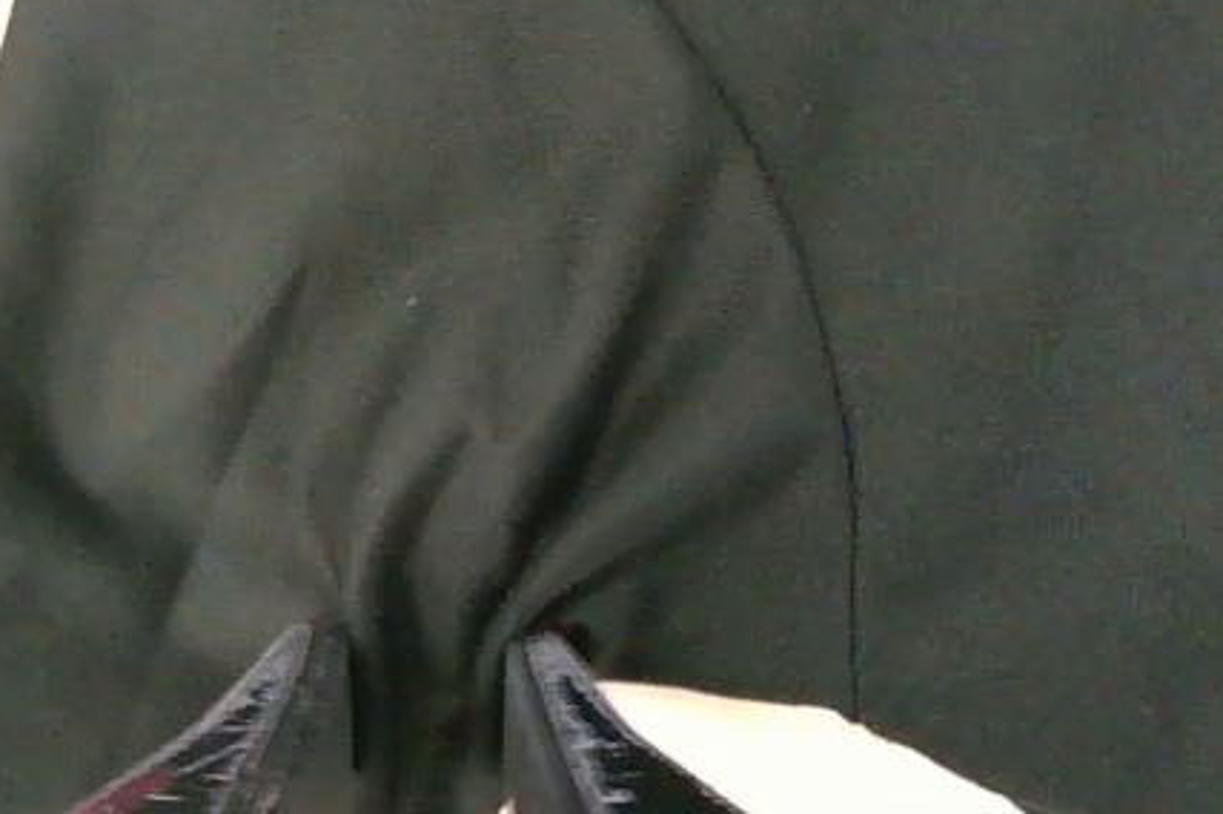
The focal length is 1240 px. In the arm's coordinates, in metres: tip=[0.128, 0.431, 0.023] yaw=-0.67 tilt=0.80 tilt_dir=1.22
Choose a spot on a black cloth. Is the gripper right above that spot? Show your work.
Black cloth: pixel (860, 242)
Where the gripper would land: (420, 649)
Gap right in the image ≈ 0.049 m
Gap up in the image ≈ 0.048 m
Image right, in the arm's axes = (cos(yaw), sin(yaw)) = (cos(-0.67), sin(-0.67)) = (0.784, -0.621)
Image up, in the arm's axes = (-sin(yaw), cos(yaw)) = (0.621, 0.784)
Move = gap right × image right + gap up × image up = 0.049 × (0.784, -0.621) + 0.048 × (0.621, 0.784) = (0.068, 0.007) m
Goal = tip + move = (0.128, 0.431) + (0.068, 0.007) = (0.196, 0.438) m
Length of the move = √(0.068² + 0.007²) = 0.068 m
Lined up (within 0.02 m)? 0.068 ≥ 0.02, so no
